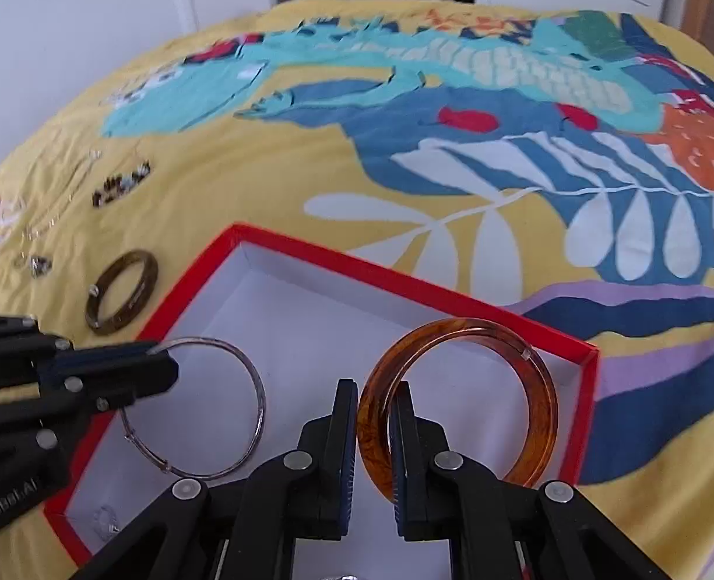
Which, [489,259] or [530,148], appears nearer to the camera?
[489,259]

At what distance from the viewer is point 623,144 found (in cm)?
28.6

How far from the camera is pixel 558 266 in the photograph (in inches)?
7.83

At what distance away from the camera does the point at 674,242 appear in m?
0.198

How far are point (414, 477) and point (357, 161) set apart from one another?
24.9cm

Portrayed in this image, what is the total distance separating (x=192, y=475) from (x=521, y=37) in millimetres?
831

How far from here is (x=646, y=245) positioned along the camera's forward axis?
0.201 meters

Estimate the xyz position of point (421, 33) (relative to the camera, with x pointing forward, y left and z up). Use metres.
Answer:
(0.537, -0.114, 0.479)

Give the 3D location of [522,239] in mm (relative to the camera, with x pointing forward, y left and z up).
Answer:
(214, -107, 33)

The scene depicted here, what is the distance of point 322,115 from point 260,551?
363 mm

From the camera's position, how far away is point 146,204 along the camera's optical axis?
286mm

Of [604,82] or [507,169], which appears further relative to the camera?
[604,82]

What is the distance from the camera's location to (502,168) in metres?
0.253

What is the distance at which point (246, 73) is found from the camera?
468 mm

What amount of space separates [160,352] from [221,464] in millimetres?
67

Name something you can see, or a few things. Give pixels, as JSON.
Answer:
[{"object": "amber bangle", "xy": [539, 397]}]

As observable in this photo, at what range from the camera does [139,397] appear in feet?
0.392

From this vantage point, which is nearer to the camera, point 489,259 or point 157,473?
point 157,473
